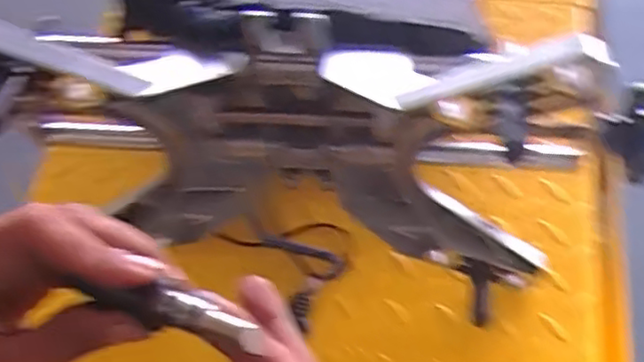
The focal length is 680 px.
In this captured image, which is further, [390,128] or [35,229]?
[390,128]

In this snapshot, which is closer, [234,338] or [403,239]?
[234,338]

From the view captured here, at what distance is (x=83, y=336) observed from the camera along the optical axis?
292mm

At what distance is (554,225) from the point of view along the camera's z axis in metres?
0.560

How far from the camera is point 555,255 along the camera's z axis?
55.7 centimetres

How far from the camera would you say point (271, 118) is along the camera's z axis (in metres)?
0.501

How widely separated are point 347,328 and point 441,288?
0.271 ft

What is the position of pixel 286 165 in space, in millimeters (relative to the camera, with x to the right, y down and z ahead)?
(-28, -12, 548)

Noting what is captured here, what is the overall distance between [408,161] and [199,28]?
0.172 meters

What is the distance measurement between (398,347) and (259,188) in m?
0.170

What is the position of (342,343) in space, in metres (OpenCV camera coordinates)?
(0.017, 0.127, 0.527)

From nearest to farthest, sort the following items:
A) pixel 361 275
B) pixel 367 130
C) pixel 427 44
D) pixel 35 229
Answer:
pixel 35 229, pixel 427 44, pixel 367 130, pixel 361 275

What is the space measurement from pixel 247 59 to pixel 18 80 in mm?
134

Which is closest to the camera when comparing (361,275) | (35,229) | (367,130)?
(35,229)

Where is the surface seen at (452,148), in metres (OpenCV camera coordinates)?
(0.102, -0.025, 0.523)

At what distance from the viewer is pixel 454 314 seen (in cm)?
52.7

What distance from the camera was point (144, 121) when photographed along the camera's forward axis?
18.36 inches

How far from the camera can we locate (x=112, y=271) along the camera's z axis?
10.91 inches

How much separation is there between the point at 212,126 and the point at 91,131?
0.361 feet

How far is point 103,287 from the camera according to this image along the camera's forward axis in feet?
0.921

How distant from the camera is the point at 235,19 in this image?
0.448 meters

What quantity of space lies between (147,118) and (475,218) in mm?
242
